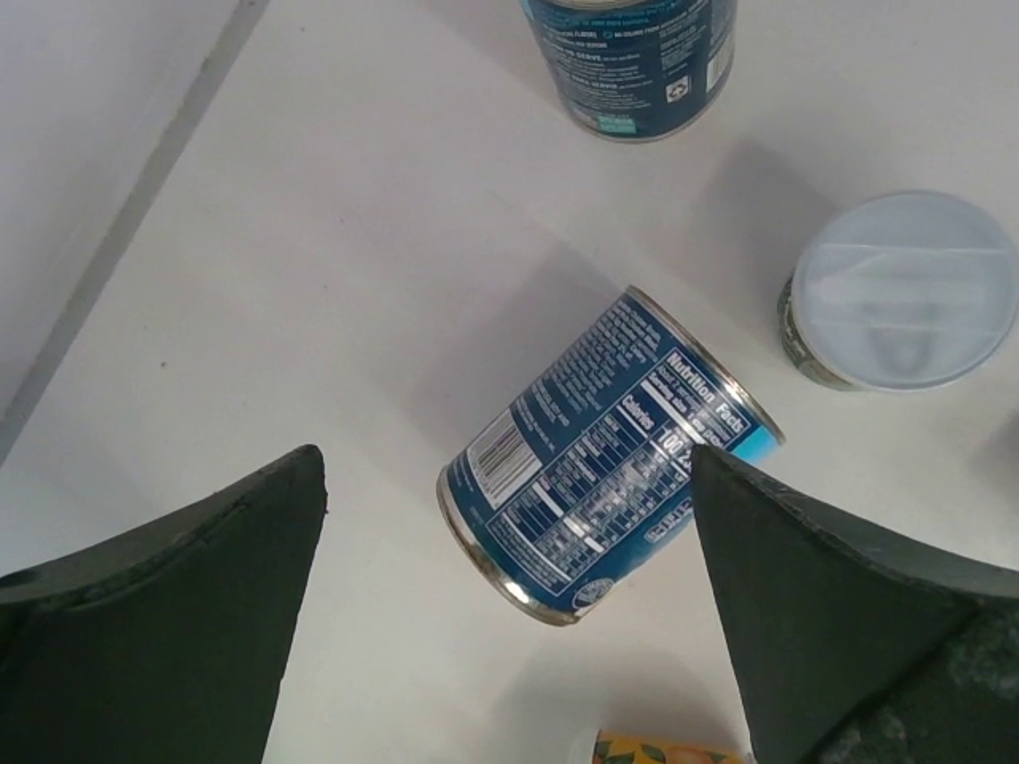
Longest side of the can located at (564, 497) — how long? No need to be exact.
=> 11 cm
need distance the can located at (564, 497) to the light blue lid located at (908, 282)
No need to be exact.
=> 14 cm
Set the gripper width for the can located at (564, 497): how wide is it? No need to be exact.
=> 8 cm
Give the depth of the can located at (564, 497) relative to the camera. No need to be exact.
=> 22 cm
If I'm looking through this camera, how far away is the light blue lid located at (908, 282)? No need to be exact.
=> 20 cm
